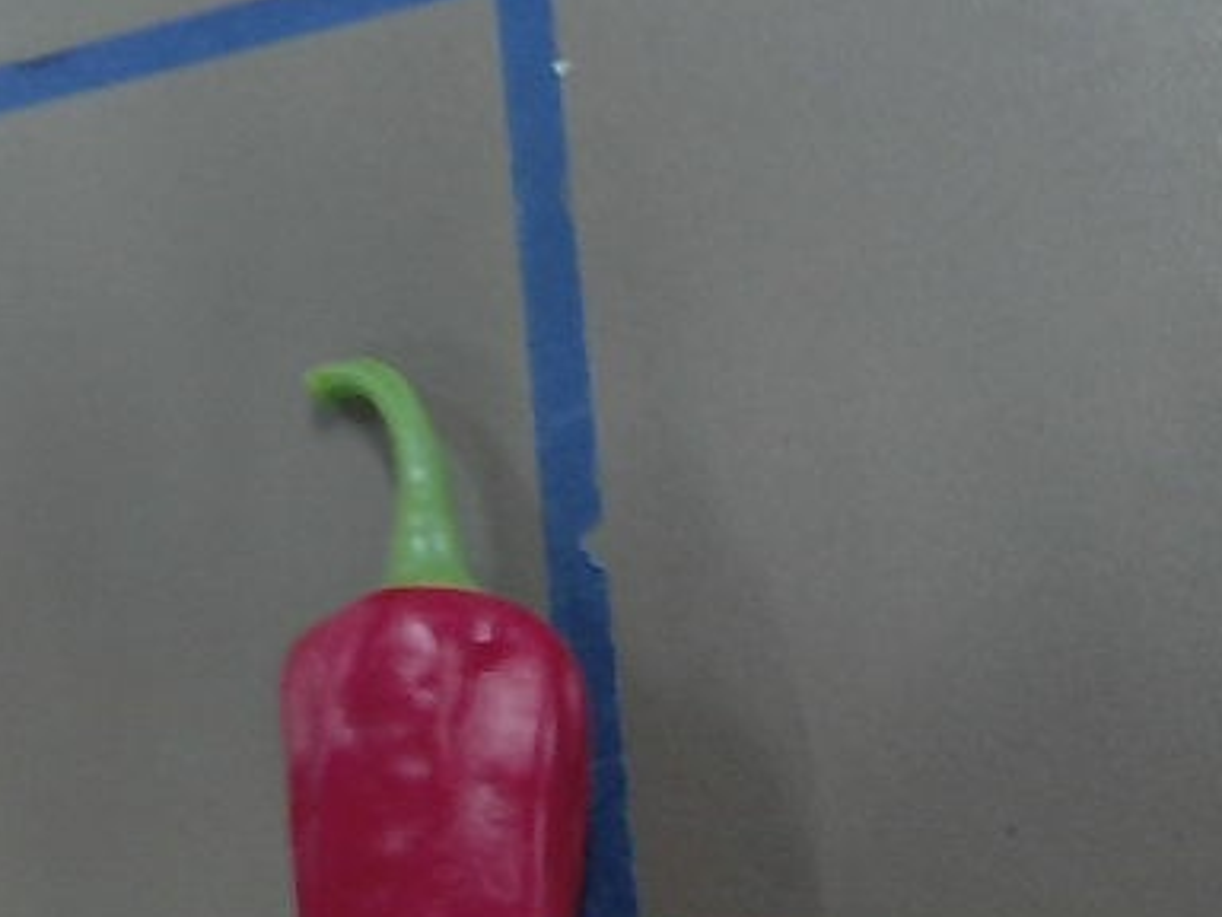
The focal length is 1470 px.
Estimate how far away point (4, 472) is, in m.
0.260
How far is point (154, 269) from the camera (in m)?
0.261
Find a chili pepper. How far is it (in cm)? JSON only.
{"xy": [434, 702], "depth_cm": 19.4}
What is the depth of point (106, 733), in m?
0.243
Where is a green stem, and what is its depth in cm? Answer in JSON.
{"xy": [428, 558], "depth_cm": 21.4}
